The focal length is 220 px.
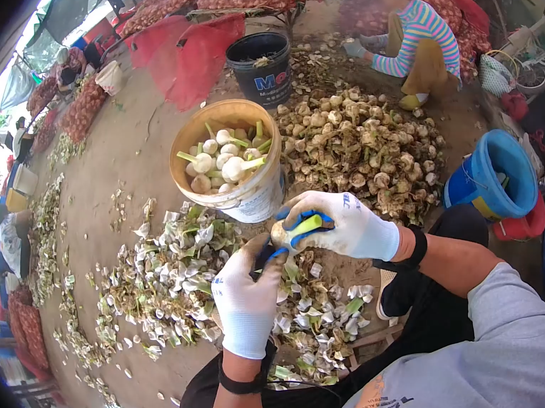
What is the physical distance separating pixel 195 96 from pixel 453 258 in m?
1.242

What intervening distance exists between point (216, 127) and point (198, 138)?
0.083 meters

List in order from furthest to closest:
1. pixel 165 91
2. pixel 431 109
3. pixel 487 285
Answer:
pixel 165 91 > pixel 431 109 > pixel 487 285

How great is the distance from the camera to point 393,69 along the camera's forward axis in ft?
2.722

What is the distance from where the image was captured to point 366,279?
73.9cm

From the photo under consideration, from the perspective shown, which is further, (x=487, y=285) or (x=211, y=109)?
(x=211, y=109)

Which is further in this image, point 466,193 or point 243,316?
point 466,193

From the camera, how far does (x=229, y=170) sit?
54.8cm

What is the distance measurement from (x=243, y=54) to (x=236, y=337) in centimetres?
112.9

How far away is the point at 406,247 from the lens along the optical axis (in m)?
0.253

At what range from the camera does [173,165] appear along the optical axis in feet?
1.937

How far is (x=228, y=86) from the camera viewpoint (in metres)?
1.220

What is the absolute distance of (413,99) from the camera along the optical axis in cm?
95.1

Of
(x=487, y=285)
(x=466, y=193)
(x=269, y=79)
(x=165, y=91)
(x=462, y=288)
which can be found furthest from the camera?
(x=165, y=91)

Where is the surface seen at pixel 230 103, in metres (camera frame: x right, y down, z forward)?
(-0.137, -0.316, 0.633)

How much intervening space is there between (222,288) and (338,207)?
0.165m

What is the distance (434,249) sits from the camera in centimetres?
24.6

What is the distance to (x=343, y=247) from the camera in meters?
0.263

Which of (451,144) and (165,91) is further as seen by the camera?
(165,91)

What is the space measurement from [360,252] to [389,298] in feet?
1.500

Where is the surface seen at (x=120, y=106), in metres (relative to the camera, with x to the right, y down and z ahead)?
(-1.330, -0.836, 1.431)

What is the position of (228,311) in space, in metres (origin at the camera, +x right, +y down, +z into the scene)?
(-0.055, 0.128, 0.240)

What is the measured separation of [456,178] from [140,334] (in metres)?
1.658
